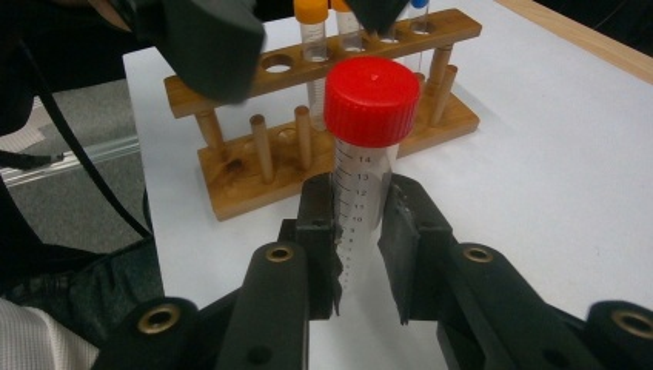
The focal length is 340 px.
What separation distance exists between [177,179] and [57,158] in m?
1.20

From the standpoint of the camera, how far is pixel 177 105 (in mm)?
203

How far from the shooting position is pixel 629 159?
11.21 inches

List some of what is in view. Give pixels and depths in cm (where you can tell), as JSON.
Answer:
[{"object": "blue-capped tube", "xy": [419, 6]}, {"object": "red-capped tube", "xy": [368, 145], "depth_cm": 6.3}, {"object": "orange-capped tube", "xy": [311, 26], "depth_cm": 20.9}, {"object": "wooden rack", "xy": [308, 145], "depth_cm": 24.0}]

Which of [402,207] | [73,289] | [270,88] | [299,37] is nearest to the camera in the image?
[402,207]

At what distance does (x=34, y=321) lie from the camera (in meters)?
0.24

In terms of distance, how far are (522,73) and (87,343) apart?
0.49 m

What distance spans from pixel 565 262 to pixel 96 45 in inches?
50.60

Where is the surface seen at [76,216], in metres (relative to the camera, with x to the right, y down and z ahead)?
(-0.773, 0.099, 1.028)

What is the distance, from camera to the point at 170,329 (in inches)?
2.06

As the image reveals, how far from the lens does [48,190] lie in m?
1.09

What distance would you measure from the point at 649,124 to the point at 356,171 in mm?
385

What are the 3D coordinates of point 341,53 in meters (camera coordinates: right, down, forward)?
(0.011, -0.094, 0.238)

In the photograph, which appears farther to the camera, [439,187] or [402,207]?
[439,187]

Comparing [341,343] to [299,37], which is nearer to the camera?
[341,343]

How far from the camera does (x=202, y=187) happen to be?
27.2 centimetres

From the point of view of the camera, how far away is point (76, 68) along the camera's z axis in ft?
3.53

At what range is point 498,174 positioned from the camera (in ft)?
0.90
